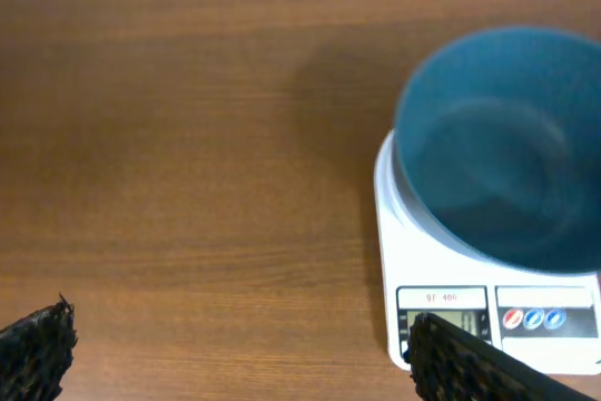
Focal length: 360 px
[request] Please tell me the depth of the scale seen at (532, 312) as seen from the camera.
[1] 80.6 centimeters
[2] 46.6 centimeters
[3] 27.0 centimeters
[4] 15.6 centimeters
[reply] [3] 27.0 centimeters
[request] Left or right: which way must the jaws travel to line up with the scale seen at (532, 312)?
[1] right
[2] left
[reply] [1] right
